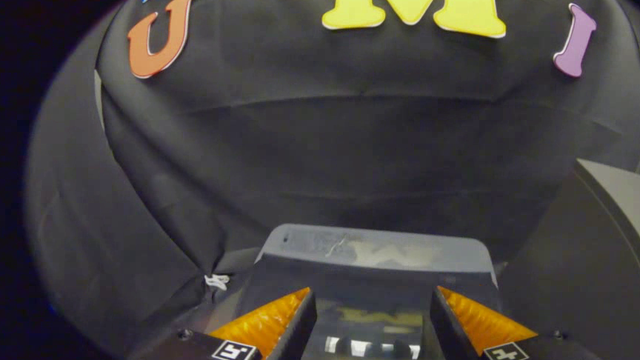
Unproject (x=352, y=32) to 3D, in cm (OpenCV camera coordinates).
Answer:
(3.9, -33.5, 37.9)

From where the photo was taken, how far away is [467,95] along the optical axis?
0.41m

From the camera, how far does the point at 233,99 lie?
0.53 metres

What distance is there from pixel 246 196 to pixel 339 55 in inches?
21.97

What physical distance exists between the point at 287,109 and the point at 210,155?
30.4 centimetres

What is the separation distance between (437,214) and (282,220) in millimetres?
514

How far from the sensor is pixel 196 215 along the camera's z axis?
87.4 cm

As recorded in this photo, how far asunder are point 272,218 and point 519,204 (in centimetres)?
84.2

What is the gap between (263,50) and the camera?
43.4cm

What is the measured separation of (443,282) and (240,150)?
1.957 feet

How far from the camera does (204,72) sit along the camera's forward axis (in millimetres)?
481

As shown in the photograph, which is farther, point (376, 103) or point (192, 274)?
point (192, 274)

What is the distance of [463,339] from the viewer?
0.225 feet

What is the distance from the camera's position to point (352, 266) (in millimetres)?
280

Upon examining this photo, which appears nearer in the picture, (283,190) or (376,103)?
(376,103)

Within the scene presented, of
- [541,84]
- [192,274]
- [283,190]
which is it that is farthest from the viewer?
[192,274]

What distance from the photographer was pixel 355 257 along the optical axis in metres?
0.29

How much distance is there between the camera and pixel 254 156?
643 millimetres

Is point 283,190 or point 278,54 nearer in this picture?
point 278,54

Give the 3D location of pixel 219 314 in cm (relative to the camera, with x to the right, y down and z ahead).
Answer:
(-17.1, 22.1, 28.3)

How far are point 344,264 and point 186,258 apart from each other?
0.98 meters

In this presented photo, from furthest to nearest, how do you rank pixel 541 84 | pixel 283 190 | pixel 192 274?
pixel 192 274, pixel 283 190, pixel 541 84

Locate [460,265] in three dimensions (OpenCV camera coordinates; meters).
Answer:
(0.166, 0.120, 0.236)
